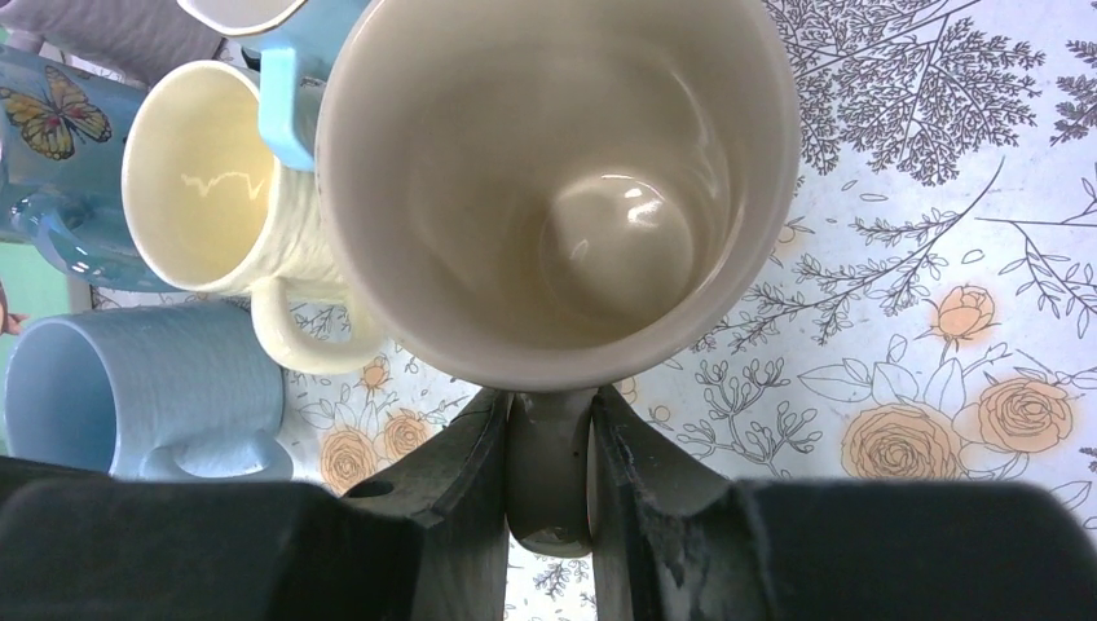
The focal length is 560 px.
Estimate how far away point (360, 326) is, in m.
0.27
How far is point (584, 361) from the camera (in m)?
0.10
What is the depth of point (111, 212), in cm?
24.9
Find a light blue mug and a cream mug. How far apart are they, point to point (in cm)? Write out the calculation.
Light blue mug: at (66, 109), depth ~ 23.5 cm
Cream mug: at (558, 177), depth ~ 15.3 cm
Difference across the image ~ 21.4 cm
Depth difference = 23.5 - 15.3 = 8.2 cm
Distance = sqrt(difference across the image**2 + depth difference**2) = sqrt(21.4**2 + 8.2**2) = 22.9 cm
